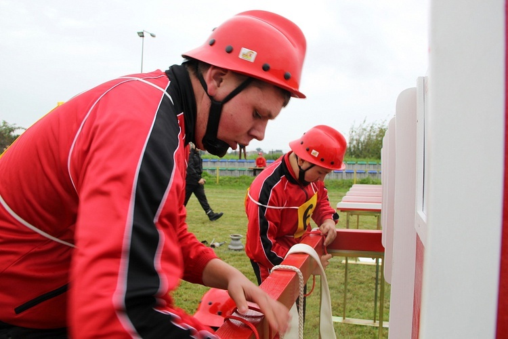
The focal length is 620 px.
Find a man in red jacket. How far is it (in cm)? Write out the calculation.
Pixel: (292, 198)
Edges: (255, 272), (330, 128)
Size in the image = sqrt((330 - 255)^2 + (272 - 128)^2) = 162 px
True size ≈ 80.1 cm
Distance from the camera = focal length * true size / size in the image = 620 * 80.1 / 162 = 306.6 cm
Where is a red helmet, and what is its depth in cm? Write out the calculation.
Pixel: (258, 48)
Edges: (183, 53), (303, 57)
Size in the image = sqrt((303 - 183)^2 + (57 - 53)^2) = 120 px
True size ≈ 30.8 cm
Distance from the camera = focal length * true size / size in the image = 620 * 30.8 / 120 = 159.1 cm
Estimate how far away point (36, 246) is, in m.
1.437
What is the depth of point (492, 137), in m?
1.138
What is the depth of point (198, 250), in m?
1.731
